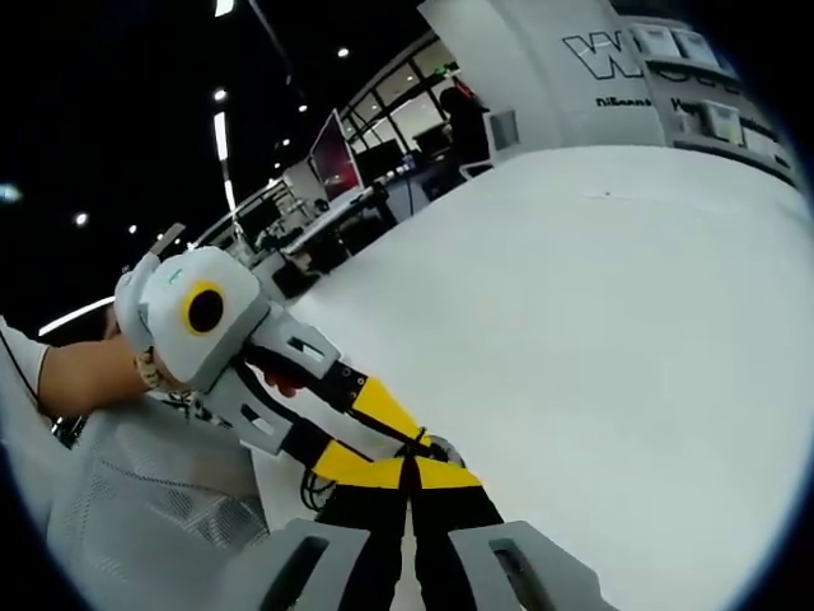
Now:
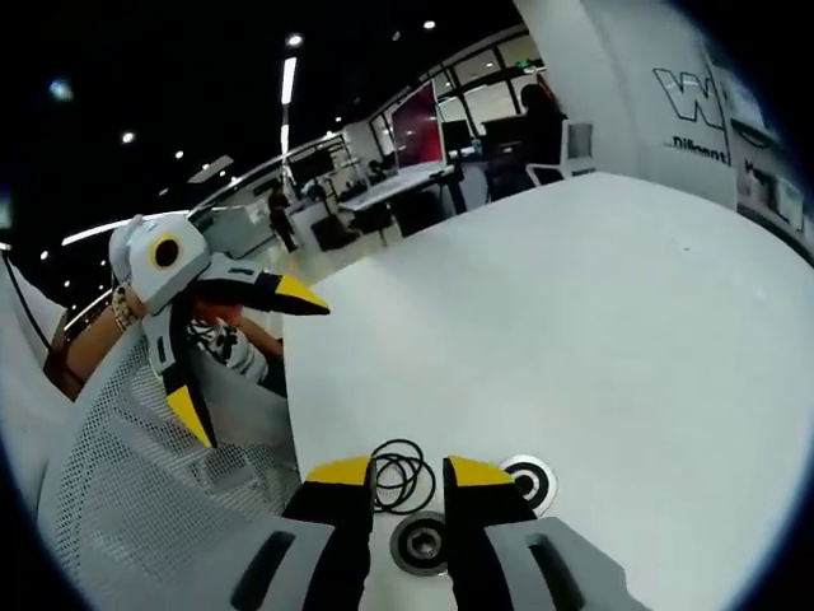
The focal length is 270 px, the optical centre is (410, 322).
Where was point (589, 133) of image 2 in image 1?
[513, 119]
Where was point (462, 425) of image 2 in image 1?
hidden
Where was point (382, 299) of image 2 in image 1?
[322, 327]
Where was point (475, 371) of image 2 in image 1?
[399, 369]
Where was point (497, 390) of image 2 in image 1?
[420, 382]
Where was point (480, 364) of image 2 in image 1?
[403, 362]
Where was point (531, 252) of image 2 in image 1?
[452, 246]
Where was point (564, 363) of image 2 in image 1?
[483, 340]
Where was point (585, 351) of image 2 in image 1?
[505, 323]
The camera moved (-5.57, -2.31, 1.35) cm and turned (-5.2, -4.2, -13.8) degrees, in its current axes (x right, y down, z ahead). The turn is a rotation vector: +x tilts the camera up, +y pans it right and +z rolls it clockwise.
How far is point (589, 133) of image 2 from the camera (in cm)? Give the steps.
In image 1: (513, 119)
Lens distortion: too large to triangulate
Estimated depth ≈ 97.5 cm
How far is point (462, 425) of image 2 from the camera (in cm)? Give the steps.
In image 1: hidden, so can't triangulate
Estimated depth ≈ 18.9 cm
